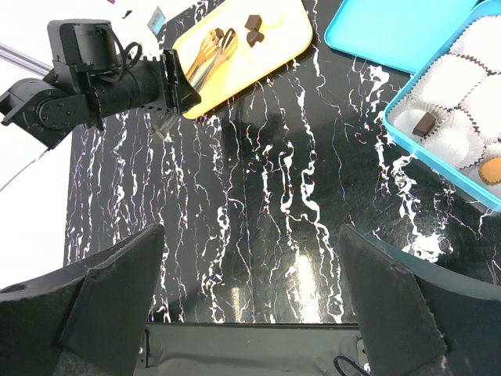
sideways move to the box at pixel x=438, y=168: Right: 23 centimeters
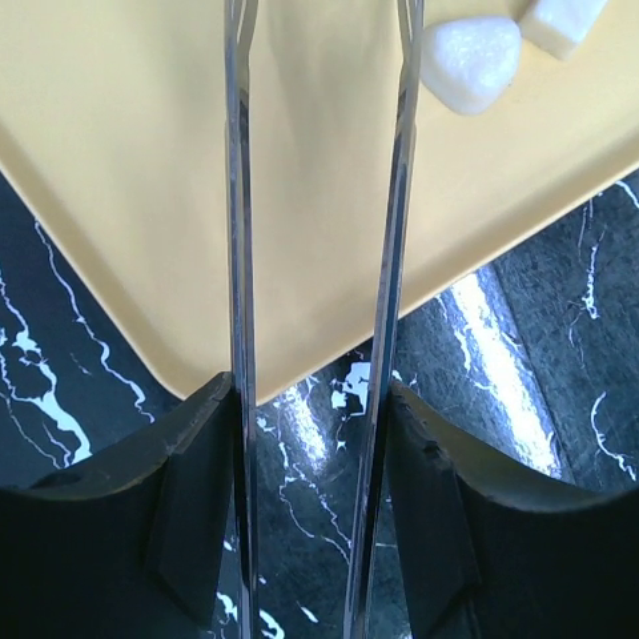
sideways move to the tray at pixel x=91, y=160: Left: 9 centimeters
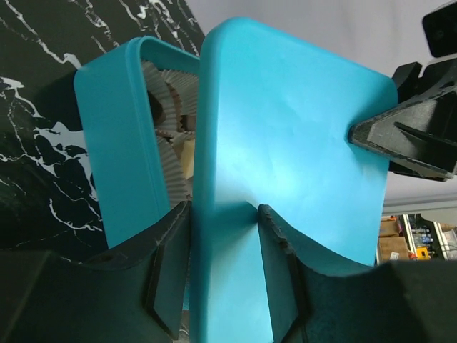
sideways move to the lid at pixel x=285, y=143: Right: 3 centimeters
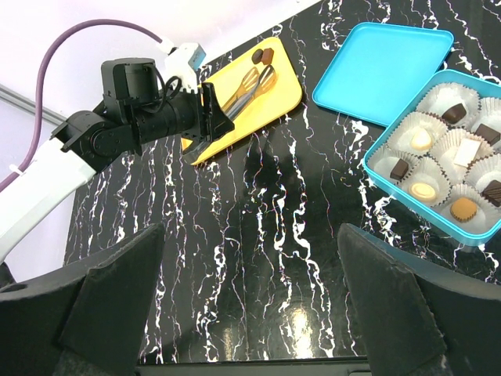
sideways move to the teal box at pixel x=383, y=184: Right: 19 centimeters
